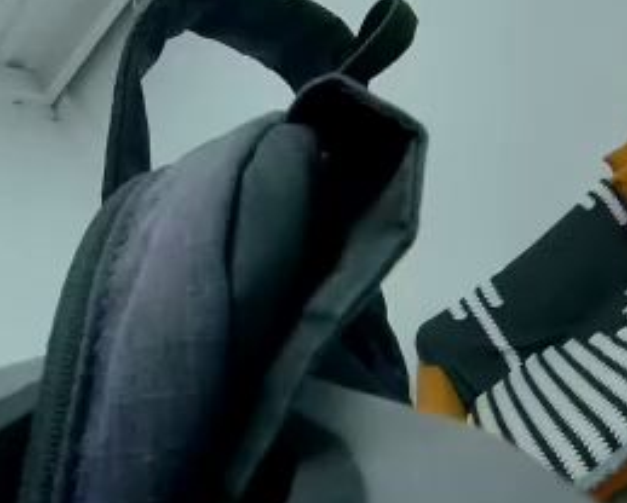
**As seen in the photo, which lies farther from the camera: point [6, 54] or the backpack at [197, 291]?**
point [6, 54]

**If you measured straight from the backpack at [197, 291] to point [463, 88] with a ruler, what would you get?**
1.71m

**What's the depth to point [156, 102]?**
1.80m

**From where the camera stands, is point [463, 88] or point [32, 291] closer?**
point [32, 291]

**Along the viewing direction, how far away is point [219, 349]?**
0.07m

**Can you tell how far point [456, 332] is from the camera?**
1.61m

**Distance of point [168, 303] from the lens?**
0.07m

